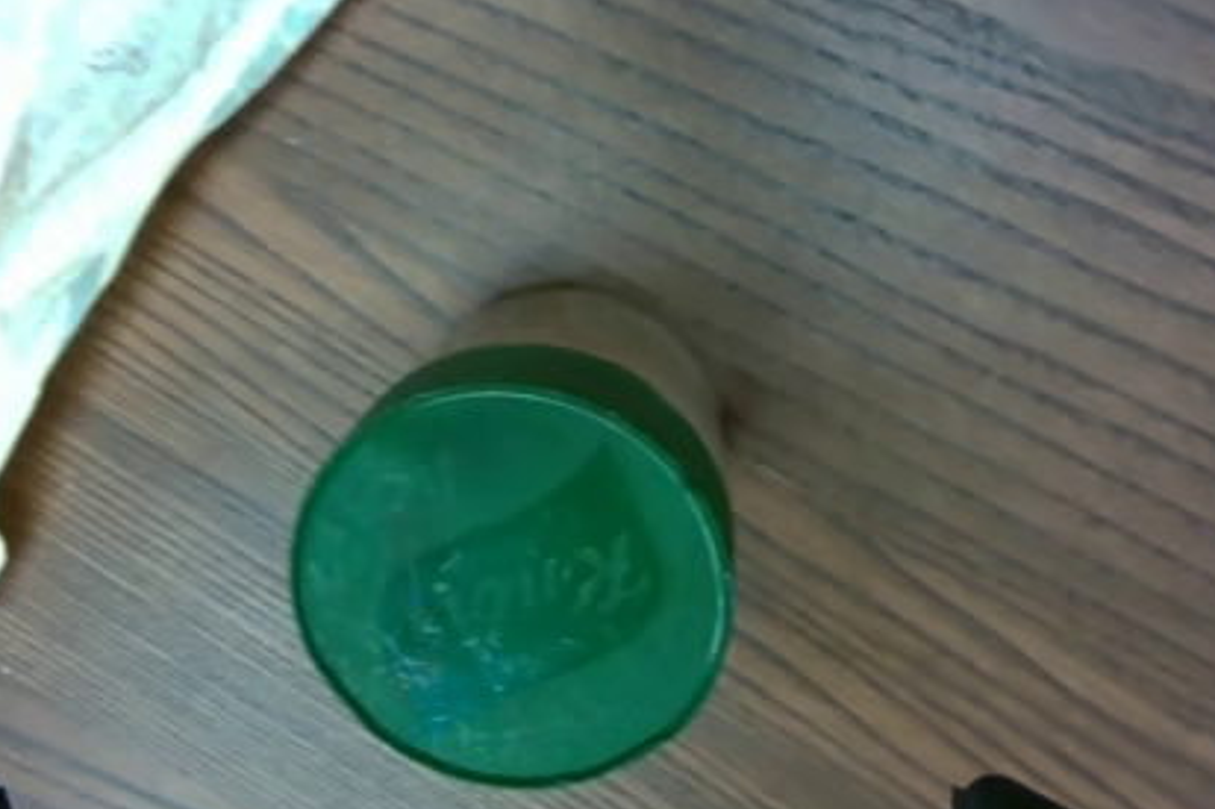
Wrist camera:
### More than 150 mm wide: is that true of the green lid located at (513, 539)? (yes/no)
no

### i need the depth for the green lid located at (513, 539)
The camera is 5.3 in from the green lid located at (513, 539).

